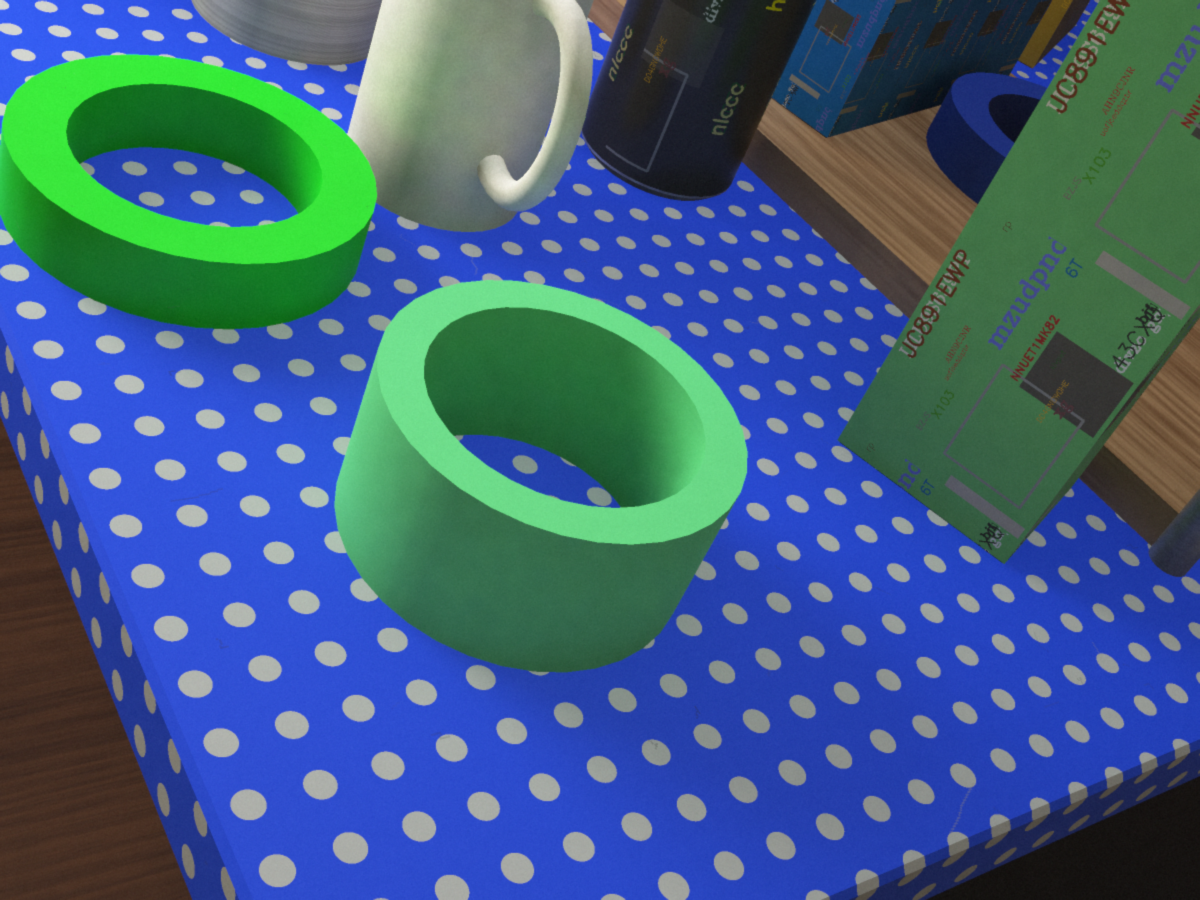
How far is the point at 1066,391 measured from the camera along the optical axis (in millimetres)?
429

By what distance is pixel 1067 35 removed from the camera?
898mm

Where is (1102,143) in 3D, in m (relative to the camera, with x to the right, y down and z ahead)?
(0.138, -0.084, 0.396)

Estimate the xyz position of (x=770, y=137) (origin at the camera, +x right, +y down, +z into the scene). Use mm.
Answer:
(71, -131, 602)

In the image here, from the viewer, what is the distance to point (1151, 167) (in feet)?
1.282

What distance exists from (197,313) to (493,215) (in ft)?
0.417

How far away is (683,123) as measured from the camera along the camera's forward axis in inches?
21.31

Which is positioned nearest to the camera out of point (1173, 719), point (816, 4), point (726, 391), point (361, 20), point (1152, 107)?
point (1152, 107)

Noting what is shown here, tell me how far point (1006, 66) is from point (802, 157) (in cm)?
18.7

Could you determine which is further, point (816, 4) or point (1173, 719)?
point (816, 4)

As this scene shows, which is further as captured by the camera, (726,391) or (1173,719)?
(726,391)

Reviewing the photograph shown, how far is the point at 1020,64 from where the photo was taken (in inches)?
32.59

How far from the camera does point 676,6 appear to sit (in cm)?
51.8

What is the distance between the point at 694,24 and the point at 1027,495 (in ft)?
0.679

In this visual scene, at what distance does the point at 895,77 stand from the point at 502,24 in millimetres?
244

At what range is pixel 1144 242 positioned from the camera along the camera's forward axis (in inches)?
15.72

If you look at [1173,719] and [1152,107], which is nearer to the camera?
[1152,107]

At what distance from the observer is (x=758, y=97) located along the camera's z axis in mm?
544

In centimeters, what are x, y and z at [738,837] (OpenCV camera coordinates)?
(3.3, 9.3, 34.5)

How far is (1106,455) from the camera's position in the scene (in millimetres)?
508

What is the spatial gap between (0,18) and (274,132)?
4.57 inches

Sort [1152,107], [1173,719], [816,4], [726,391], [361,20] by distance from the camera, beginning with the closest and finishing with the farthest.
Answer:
1. [1152,107]
2. [1173,719]
3. [726,391]
4. [361,20]
5. [816,4]

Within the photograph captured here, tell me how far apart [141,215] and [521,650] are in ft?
0.547
